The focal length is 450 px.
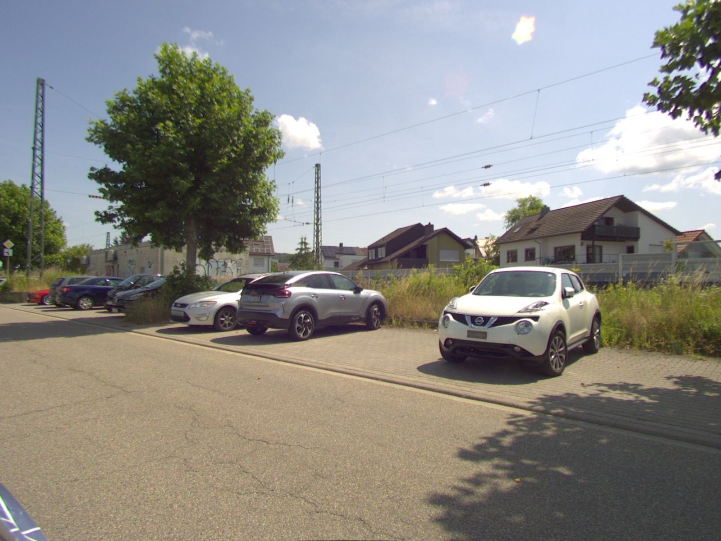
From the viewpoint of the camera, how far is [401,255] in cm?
4757

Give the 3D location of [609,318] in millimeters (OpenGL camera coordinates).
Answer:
(5250, -993, -9612)

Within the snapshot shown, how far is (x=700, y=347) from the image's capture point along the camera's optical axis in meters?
8.30

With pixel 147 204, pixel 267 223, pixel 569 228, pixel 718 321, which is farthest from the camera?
pixel 569 228

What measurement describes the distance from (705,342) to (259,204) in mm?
13605

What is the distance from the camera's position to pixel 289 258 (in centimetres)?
7029

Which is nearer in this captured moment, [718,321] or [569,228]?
[718,321]

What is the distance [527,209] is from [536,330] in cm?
6044

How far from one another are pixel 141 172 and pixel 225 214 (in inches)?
113

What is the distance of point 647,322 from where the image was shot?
9.10 meters

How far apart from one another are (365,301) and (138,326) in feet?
23.0

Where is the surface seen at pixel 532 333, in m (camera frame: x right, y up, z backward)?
(2.38, -0.84, -6.29)

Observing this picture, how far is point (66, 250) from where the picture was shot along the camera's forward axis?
40055 millimetres

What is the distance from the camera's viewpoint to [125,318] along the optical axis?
1409cm

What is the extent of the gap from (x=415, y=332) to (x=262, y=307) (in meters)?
4.25

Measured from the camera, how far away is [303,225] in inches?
1648

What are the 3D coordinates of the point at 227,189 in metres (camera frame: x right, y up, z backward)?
(-4.28, 2.54, -14.31)

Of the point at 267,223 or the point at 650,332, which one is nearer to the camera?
the point at 650,332

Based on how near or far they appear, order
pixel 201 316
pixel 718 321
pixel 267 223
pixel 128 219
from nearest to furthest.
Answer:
pixel 718 321 → pixel 201 316 → pixel 128 219 → pixel 267 223

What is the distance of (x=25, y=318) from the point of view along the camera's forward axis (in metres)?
17.0

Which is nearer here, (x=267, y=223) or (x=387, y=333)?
(x=387, y=333)

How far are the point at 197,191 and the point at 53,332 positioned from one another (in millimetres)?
5585

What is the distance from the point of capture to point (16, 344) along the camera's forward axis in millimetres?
10000
